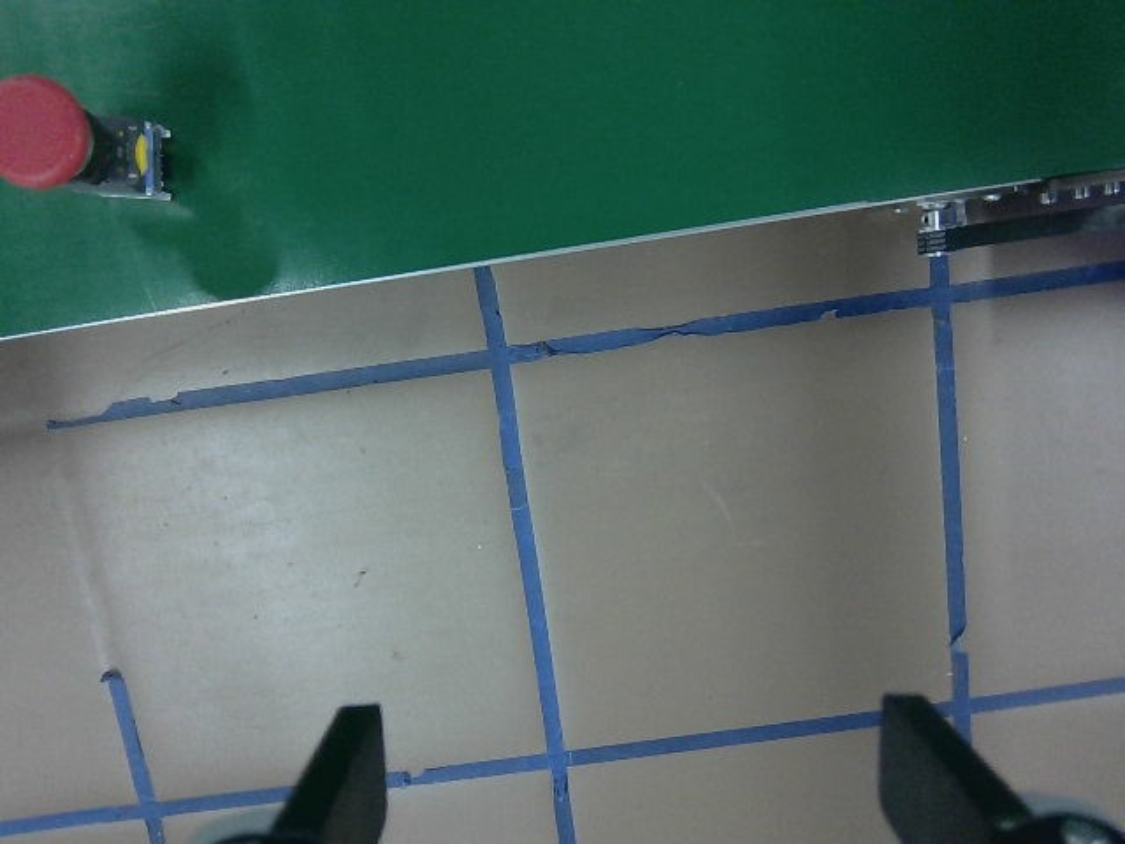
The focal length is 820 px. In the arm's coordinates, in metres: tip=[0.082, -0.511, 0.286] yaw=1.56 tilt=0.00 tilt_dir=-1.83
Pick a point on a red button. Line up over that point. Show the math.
Red button: at (44, 123)
Spot straight below the gripper: (589, 467)
Offset right in the image ≈ -0.193 m
Offset up in the image ≈ 0.152 m
Image right, in the arm's axes = (cos(yaw), sin(yaw)) = (cos(1.56), sin(1.56)) = (0.011, 1.000)
Image up, in the arm's axes = (-sin(yaw), cos(yaw)) = (-1.000, 0.011)
Move = offset right * image right + offset up * image up = -0.193 * (0.011, 1.000) + 0.152 * (-1.000, 0.011) = (-0.154, -0.191) m
Target = tip + move = (0.082, -0.511) + (-0.154, -0.191) = (-0.072, -0.702) m
Length of the move = sqrt((-0.154)^2 + (-0.191)^2) = 0.245 m
Lined up already (within 0.02 m)? 0.245 >= 0.02, so no
